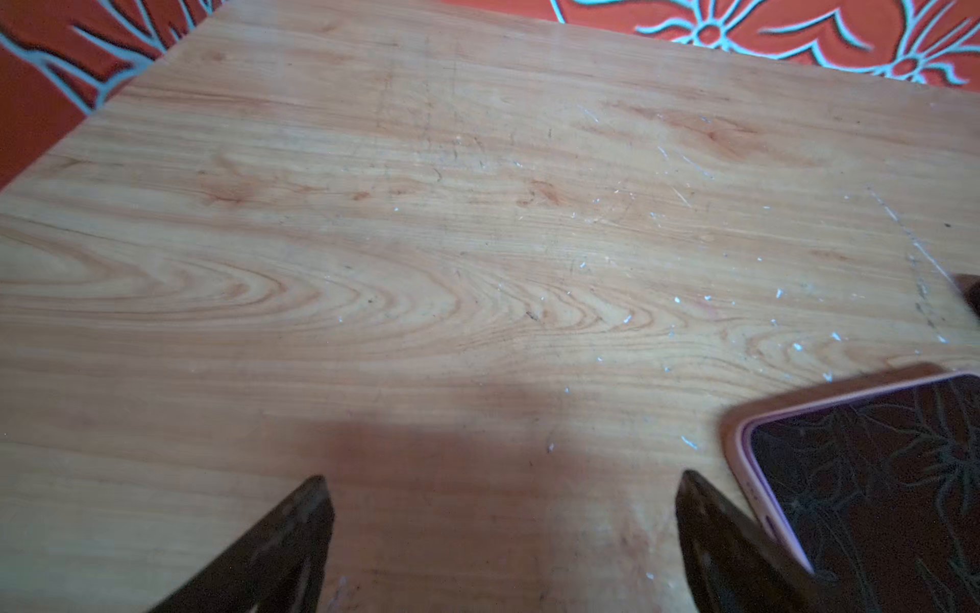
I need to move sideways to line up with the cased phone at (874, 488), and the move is 0.155 m right.
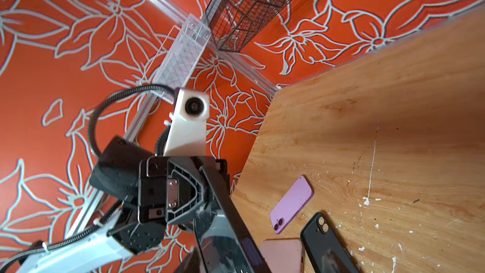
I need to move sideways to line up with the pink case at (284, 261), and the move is 0.055 m right.
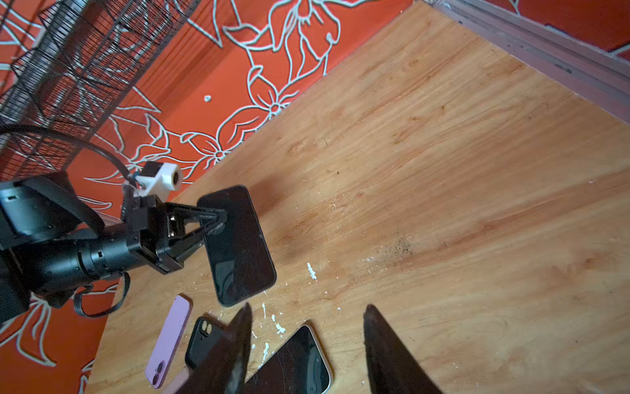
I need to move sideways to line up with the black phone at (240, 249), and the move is 0.086 m left.
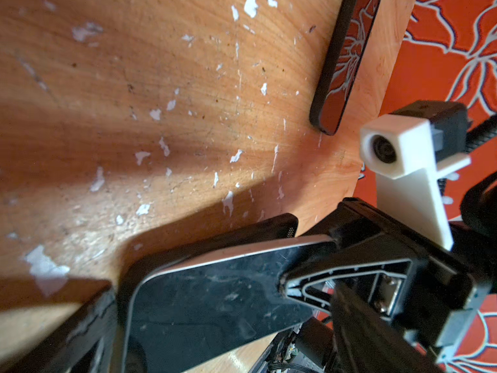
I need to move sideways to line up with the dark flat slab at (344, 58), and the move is 0.120 m right.
